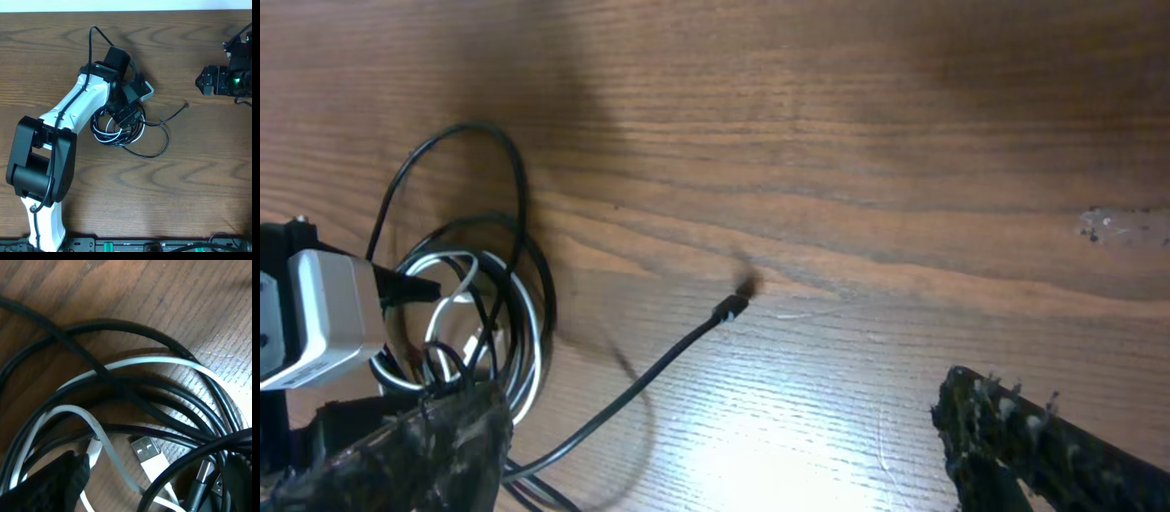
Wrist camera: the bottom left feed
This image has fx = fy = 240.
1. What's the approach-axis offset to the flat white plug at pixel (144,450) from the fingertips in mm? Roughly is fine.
32 millimetres
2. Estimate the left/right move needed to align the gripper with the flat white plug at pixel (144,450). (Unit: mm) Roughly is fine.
left: 7 millimetres
